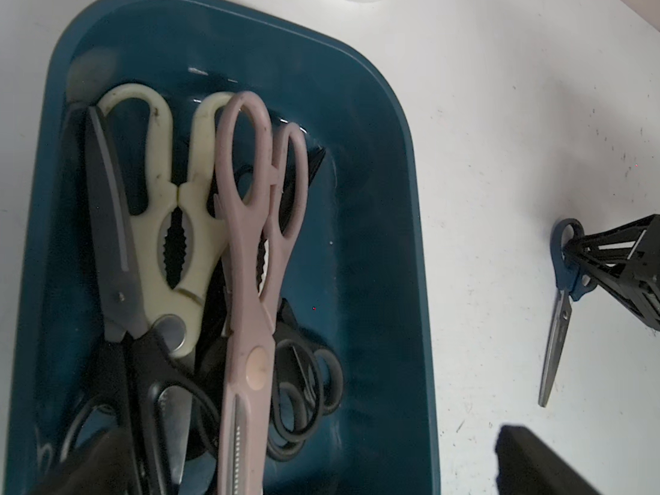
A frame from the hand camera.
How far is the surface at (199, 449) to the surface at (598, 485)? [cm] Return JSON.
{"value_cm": 36.5}
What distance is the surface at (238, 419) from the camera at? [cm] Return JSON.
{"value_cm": 17.1}
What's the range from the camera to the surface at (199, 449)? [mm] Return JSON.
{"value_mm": 191}
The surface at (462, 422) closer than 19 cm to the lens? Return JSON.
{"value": false}
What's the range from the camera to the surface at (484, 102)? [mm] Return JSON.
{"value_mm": 369}
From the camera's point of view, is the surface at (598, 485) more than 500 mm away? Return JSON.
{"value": false}
